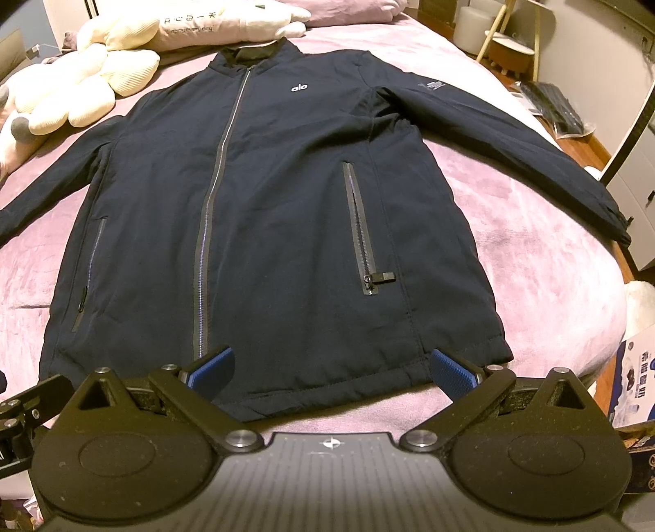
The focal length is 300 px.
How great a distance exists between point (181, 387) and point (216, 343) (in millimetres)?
202

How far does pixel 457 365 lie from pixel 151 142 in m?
0.533

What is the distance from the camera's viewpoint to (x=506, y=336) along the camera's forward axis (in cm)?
26.7

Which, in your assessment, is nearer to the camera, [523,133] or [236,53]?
[523,133]

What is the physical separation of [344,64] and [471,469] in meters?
0.634

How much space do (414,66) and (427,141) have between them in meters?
0.307

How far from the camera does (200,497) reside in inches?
1.47

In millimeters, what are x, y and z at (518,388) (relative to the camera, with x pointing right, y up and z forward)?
(55, -33, 73)

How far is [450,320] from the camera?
267 millimetres

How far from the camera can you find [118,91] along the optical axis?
56.4 centimetres

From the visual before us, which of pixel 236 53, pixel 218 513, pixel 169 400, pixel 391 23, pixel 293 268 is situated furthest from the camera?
pixel 391 23

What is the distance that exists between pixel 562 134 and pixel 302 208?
6.159 feet

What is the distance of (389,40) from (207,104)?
0.530 metres

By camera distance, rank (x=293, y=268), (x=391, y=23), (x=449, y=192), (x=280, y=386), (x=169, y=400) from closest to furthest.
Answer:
(x=169, y=400), (x=280, y=386), (x=293, y=268), (x=449, y=192), (x=391, y=23)

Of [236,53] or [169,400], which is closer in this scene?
[169,400]

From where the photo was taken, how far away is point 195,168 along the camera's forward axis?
36.9 centimetres

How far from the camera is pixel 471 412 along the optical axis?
6.4 cm

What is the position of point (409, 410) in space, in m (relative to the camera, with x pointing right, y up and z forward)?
(0.068, -0.117, 0.245)

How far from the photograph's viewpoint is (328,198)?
1.066ft

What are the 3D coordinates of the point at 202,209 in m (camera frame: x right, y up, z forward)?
(-0.152, 0.080, 0.329)

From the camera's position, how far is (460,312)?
26.8cm

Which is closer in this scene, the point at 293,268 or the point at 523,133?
the point at 293,268

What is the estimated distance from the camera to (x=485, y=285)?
0.279m
